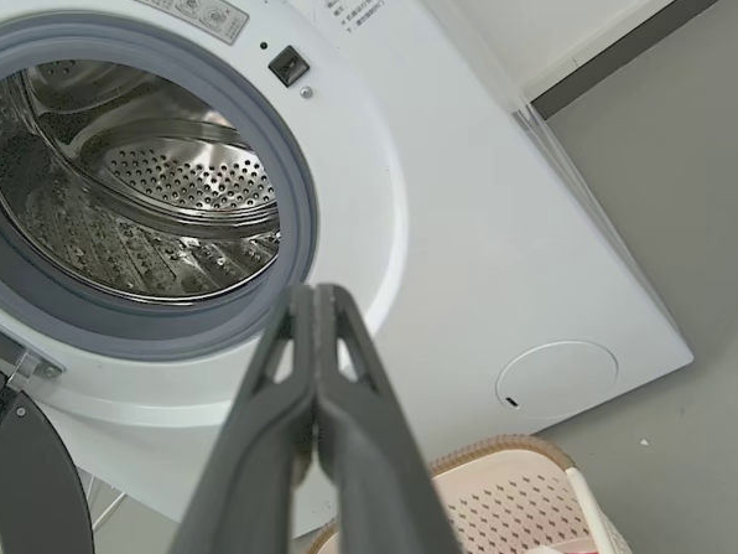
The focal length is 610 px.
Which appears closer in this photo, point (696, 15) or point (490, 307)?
point (490, 307)

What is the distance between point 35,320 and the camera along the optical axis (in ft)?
1.90

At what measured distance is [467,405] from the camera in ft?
2.11

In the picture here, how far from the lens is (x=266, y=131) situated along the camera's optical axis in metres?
0.46

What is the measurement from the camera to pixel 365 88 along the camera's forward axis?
17.18 inches

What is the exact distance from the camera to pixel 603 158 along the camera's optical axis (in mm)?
933

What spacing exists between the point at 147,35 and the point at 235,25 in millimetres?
64

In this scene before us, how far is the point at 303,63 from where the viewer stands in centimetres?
42.8

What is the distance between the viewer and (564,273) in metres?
0.54

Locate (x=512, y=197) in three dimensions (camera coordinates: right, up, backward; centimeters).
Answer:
(10.8, 6.2, -48.6)

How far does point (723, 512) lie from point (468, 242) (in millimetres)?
318

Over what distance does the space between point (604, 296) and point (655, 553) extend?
9.04 inches

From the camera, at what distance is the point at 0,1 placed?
39.1cm

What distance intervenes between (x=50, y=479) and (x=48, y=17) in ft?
1.40

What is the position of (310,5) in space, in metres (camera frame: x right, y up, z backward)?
(-0.039, 0.175, -0.387)

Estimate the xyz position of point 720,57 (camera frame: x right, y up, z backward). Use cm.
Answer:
(49.0, 30.9, -89.8)

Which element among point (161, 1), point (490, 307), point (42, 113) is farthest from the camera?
point (42, 113)

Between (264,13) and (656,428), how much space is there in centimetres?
52.9

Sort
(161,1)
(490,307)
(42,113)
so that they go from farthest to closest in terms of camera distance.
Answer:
(42,113)
(490,307)
(161,1)

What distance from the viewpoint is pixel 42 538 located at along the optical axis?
54.8 centimetres

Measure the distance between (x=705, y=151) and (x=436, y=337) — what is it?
1.569 feet

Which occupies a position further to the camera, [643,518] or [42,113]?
[42,113]

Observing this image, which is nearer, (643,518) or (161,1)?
(161,1)
